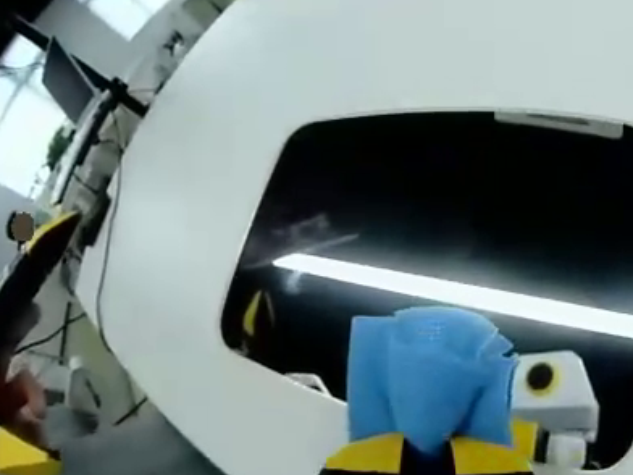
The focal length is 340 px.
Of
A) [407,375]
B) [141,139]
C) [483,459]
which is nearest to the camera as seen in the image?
[483,459]

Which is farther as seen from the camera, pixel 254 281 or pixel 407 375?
pixel 254 281

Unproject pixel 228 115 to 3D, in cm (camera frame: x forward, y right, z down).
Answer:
(34.3, -10.0, -13.0)

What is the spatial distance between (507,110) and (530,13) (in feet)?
0.371

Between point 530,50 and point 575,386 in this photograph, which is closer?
point 575,386

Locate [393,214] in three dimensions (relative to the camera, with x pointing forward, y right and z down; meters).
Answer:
(0.165, 0.037, -0.012)

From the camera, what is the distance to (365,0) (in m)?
0.303

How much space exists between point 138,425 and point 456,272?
0.907 ft

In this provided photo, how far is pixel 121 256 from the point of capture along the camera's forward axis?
403mm

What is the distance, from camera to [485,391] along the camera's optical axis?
0.293 ft

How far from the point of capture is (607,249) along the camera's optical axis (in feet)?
0.319

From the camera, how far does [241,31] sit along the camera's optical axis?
0.498 meters

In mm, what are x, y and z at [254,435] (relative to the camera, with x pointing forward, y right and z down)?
(172, -43, 110)

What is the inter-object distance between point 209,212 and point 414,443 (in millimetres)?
244

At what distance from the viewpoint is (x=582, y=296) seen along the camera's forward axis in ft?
0.322

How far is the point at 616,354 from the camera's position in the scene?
0.082 meters

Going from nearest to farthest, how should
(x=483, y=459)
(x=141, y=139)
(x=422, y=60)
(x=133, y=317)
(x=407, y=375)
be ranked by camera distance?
(x=483, y=459), (x=407, y=375), (x=422, y=60), (x=133, y=317), (x=141, y=139)

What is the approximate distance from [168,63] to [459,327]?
5138 millimetres

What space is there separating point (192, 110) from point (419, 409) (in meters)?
0.462

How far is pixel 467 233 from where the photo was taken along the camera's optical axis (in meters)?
0.137

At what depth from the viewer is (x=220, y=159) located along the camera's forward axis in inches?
12.14

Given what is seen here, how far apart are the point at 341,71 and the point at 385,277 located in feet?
0.602

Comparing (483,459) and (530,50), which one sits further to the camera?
(530,50)
